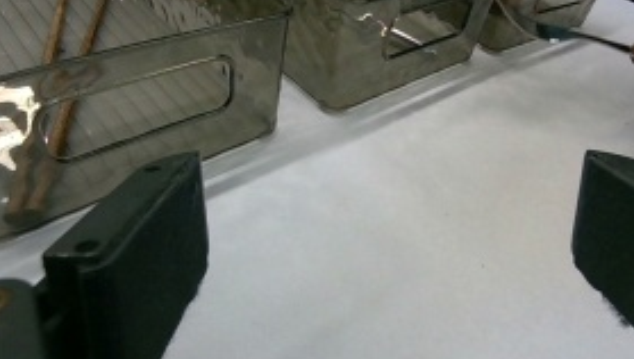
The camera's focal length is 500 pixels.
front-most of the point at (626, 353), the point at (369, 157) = the point at (626, 353)
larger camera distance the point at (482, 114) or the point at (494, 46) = the point at (494, 46)
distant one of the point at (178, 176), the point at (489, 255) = the point at (489, 255)
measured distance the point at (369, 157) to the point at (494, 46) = 183 millimetres
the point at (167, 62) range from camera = 205 millimetres
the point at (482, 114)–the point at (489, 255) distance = 122 millimetres
